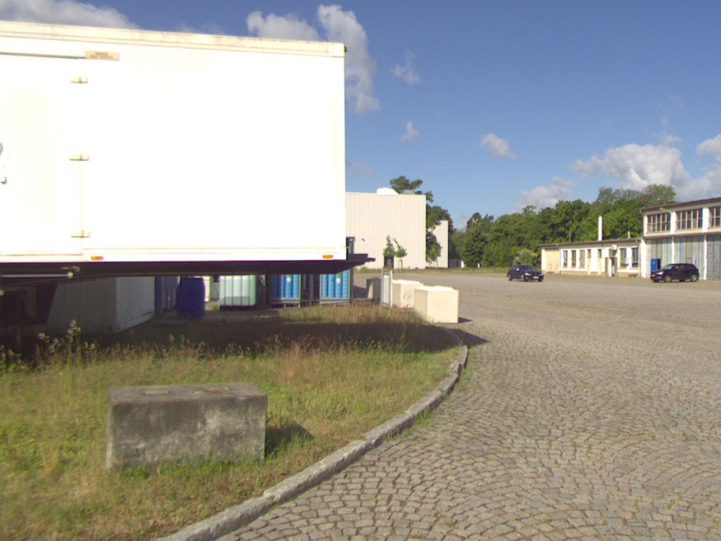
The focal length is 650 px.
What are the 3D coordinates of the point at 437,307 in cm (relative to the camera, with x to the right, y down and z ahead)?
(196, 88, 1602)

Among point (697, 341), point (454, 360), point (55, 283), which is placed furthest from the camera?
point (697, 341)

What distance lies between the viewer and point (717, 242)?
5639cm

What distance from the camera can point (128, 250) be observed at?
7859mm

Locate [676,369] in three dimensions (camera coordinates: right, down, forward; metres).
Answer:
(4.37, 1.32, 8.54)

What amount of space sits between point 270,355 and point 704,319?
1372 centimetres

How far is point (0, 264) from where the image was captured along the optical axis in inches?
306

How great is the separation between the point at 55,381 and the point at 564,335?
9465mm

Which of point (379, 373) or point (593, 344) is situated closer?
point (379, 373)

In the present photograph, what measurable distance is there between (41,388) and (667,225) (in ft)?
219

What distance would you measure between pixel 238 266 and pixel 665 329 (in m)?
11.2

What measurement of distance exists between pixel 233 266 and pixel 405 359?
249cm

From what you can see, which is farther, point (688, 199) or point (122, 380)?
point (688, 199)

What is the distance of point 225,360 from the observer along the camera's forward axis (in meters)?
7.96

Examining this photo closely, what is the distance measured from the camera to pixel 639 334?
1328 cm

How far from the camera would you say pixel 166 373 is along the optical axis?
7.48 metres

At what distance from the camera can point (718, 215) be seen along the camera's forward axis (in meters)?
56.4

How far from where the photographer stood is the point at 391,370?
794 centimetres

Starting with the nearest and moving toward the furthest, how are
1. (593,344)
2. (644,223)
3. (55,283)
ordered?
1. (55,283)
2. (593,344)
3. (644,223)

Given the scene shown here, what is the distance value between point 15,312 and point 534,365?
698 cm

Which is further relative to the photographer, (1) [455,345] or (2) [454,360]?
(1) [455,345]

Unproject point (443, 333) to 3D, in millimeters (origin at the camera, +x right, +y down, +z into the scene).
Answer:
(1616, 1152, 12294)

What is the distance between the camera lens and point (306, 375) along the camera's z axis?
24.7 feet
